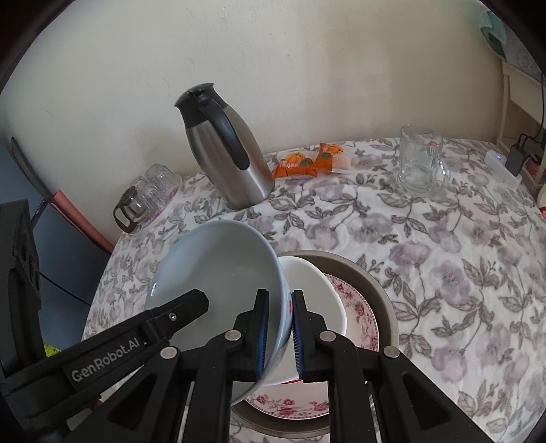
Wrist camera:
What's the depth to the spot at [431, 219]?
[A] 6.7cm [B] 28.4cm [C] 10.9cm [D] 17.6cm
[B]
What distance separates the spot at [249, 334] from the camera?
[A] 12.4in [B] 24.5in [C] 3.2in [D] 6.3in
[C]
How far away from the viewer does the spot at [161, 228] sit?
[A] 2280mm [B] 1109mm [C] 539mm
[C]
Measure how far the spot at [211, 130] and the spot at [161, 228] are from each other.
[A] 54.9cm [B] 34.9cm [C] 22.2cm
[B]
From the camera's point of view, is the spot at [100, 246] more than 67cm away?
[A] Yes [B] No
[A]
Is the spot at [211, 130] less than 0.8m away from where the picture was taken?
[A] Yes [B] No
[A]
